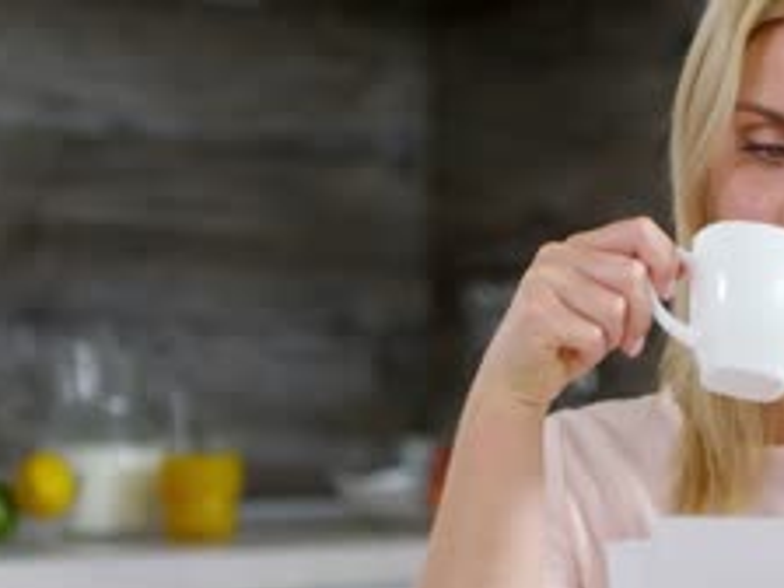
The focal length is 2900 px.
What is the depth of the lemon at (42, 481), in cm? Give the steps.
Edge pixels: (45, 450), (45, 520)
Physical span ≈ 8.8 cm
Apparent span = 520 − 450 = 70 px
Depth = focal length × physical span / apparent span = 2900 × 8.8 / 70 = 364.6 cm
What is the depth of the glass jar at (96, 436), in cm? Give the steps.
Edge pixels: (116, 339), (91, 537)
Physical span ≈ 26.3 cm
Apparent span = √((116 − 91)² + (537 − 339)²) = 200 px
Depth = focal length × physical span / apparent span = 2900 × 26.3 / 200 = 381.4 cm
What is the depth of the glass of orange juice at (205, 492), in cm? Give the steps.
Edge pixels: (200, 451), (200, 543)
Physical span ≈ 11.8 cm
Apparent span = 543 − 451 = 92 px
Depth = focal length × physical span / apparent span = 2900 × 11.8 / 92 = 372.0 cm
